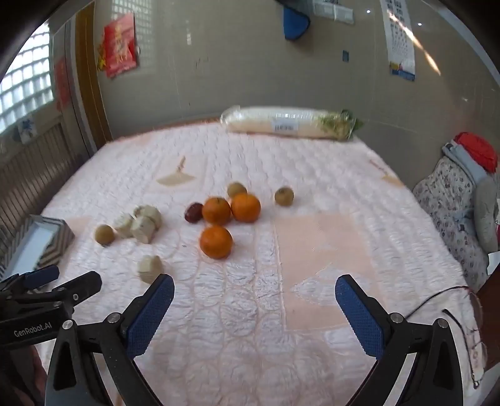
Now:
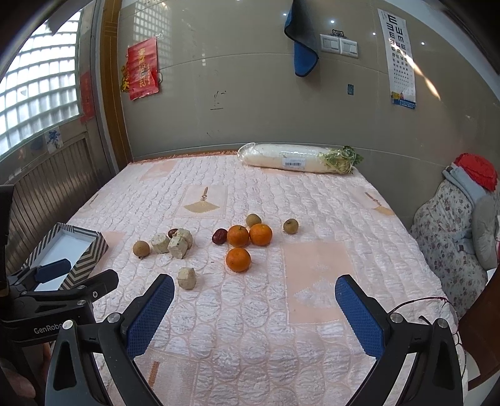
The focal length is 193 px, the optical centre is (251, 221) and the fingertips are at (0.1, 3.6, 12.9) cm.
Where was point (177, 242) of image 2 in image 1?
[140, 224]
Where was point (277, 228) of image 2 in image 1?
[267, 199]
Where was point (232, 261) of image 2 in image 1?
[207, 244]
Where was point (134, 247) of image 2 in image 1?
[96, 233]
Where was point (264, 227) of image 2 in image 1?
[249, 198]
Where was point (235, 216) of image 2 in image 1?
[215, 186]
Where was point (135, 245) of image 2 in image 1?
[97, 231]
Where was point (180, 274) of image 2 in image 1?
[141, 265]
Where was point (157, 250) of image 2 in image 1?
[122, 234]
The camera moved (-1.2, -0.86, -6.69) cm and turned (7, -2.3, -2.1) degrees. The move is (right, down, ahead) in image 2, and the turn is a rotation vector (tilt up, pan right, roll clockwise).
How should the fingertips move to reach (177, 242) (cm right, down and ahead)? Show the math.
Same point in image 1: (140, 224)
Lens distortion: too large to triangulate
Depth by eye ~ 26.5 cm
Right of the camera ~ -10.8 cm
Down from the camera ~ 3.1 cm
From the fingertips = (right, down, depth) - fingertips = (-10.8, 3.1, 26.5) - (0.1, 3.6, 12.9) = (-10.9, -0.5, 13.6) cm
If I closed now, would that point be between the fingertips? no
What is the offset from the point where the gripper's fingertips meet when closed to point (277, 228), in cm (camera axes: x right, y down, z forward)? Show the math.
Same point in image 1: (267, 199)
Lens distortion: small
Without the rotation = (267, 199) rotated by (-7, 2.3, 2.1) degrees = (275, 223)
Parallax in y = 223 - 228 = -5 px, too small to triangulate
Depth by eye ~ 32.2 cm
Right of the camera ~ 4.5 cm
Down from the camera ~ 1.1 cm
From the fingertips = (right, down, depth) - fingertips = (4.5, 1.1, 32.2) - (0.1, 3.6, 12.9) = (4.4, -2.5, 19.3) cm
If I closed now, would that point be between the fingertips? no
